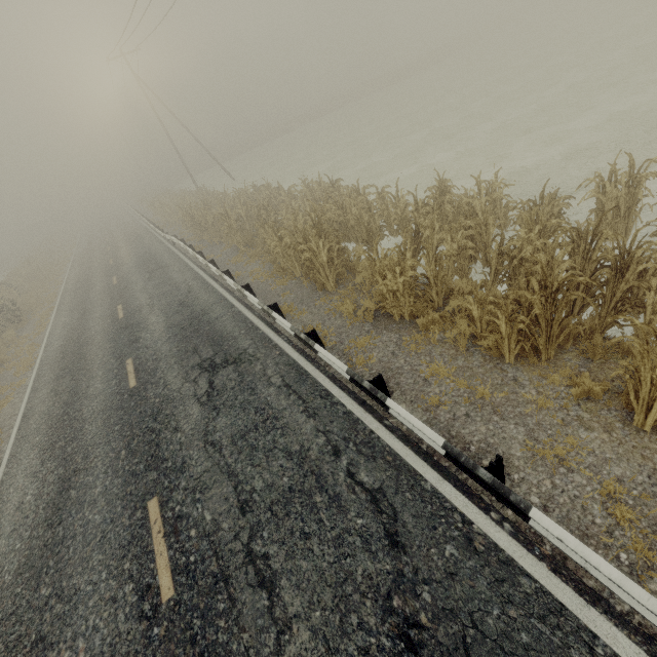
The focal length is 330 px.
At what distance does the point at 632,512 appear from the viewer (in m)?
3.57

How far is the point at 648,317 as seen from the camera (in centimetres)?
510

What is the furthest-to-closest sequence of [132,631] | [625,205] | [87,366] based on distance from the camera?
[87,366] > [625,205] > [132,631]

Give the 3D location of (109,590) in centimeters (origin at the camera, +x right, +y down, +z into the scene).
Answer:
(-316, 378, 473)

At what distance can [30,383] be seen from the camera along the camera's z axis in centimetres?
1193

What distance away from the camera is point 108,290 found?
57.1ft

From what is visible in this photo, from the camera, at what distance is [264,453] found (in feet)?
18.5

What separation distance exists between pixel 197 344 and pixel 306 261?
400cm

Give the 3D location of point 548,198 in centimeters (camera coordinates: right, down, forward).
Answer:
(482, -284, 720)

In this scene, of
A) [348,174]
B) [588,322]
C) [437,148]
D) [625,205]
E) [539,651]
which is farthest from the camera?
[348,174]

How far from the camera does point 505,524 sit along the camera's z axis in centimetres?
381

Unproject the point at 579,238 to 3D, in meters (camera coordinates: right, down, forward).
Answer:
(4.26, -1.53, 5.58)

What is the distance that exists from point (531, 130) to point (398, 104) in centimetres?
2673

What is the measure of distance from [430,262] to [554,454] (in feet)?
12.7

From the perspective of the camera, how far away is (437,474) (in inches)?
175

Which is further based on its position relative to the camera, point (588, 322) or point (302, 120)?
point (302, 120)

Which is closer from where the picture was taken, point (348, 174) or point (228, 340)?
point (228, 340)

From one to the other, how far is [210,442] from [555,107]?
22280 mm

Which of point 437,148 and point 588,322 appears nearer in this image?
point 588,322

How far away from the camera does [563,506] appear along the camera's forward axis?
3.83 meters
